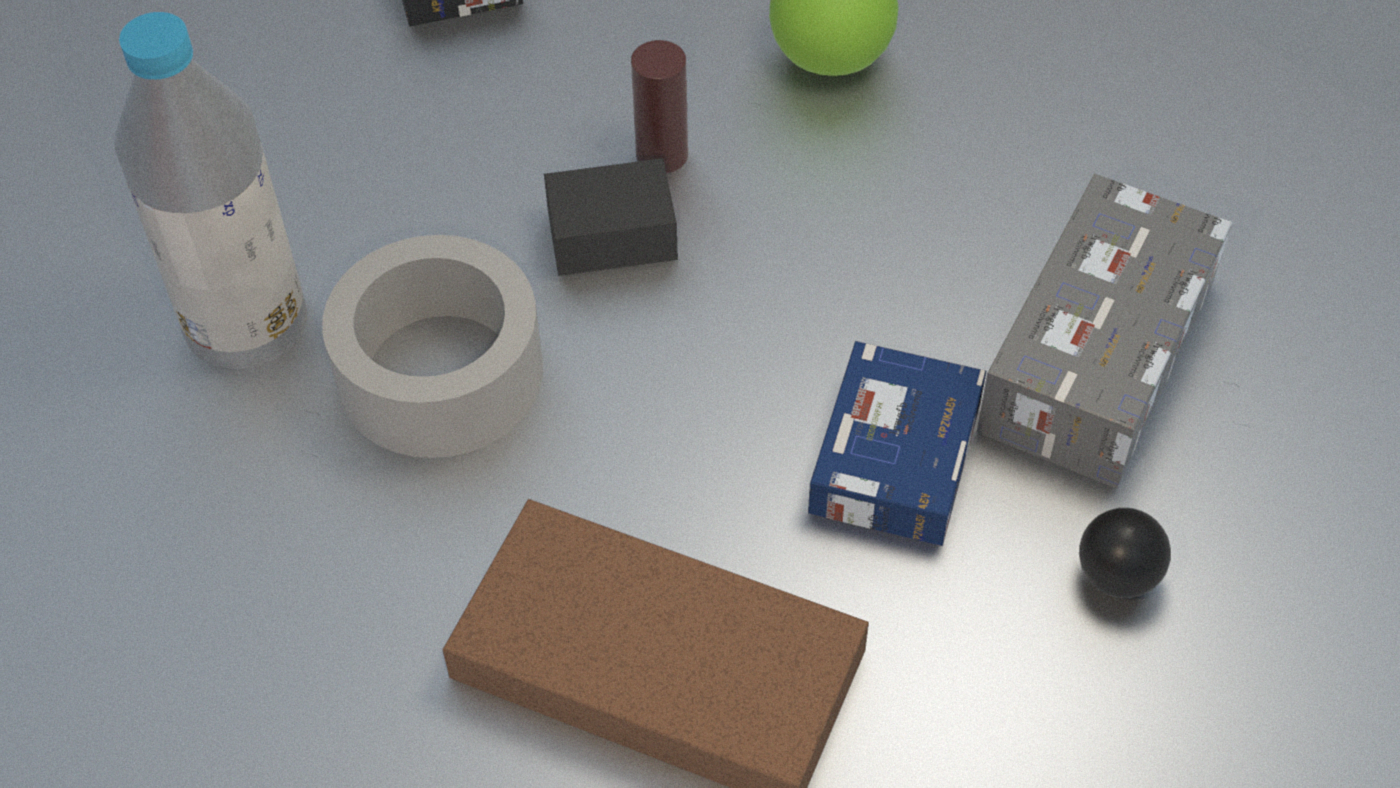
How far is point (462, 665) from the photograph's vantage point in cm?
88.6

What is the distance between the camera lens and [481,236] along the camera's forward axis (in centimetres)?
106.4

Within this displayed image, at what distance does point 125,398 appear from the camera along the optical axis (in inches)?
39.44

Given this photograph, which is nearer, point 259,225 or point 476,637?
point 476,637

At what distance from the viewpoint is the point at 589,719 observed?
2.869 feet

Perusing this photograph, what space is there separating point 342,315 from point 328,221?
118 mm

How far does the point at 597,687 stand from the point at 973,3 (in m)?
0.52

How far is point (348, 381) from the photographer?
3.118ft

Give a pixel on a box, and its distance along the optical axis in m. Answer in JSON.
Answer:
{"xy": [1102, 329], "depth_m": 0.955}

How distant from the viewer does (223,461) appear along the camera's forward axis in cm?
97.8

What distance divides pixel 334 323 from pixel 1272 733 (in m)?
0.49

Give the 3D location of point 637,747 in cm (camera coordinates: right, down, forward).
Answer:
(-2.8, 16.0, 87.7)

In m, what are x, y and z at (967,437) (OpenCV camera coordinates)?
(0.131, 0.021, 0.947)

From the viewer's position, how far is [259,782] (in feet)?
2.87

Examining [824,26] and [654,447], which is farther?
[824,26]

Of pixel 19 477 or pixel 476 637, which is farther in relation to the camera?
pixel 19 477

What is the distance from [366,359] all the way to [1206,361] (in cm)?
43.2

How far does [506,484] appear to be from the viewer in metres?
0.97
